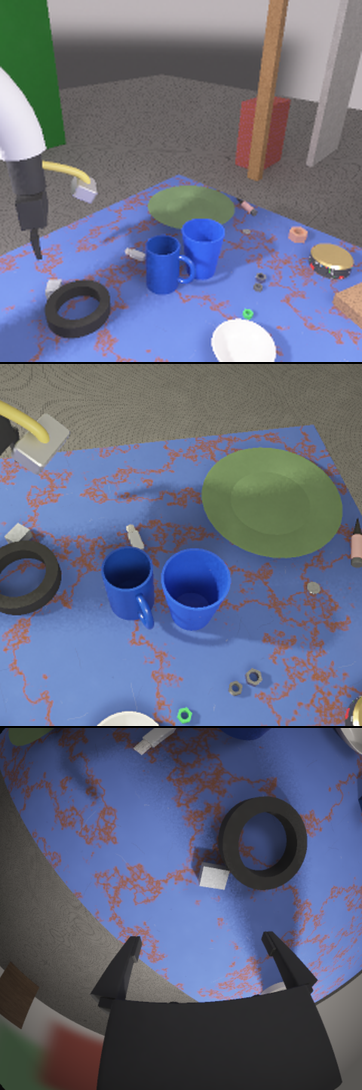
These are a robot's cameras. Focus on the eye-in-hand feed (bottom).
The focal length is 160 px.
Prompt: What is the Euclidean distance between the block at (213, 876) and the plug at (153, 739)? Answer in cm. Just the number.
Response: 17.1

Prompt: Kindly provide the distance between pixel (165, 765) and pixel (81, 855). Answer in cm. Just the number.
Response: 15.0

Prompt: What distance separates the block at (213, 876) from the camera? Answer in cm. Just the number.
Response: 17.6

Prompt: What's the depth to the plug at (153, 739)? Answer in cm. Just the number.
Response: 9.9

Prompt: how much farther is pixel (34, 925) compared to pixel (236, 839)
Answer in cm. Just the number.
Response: 90.2

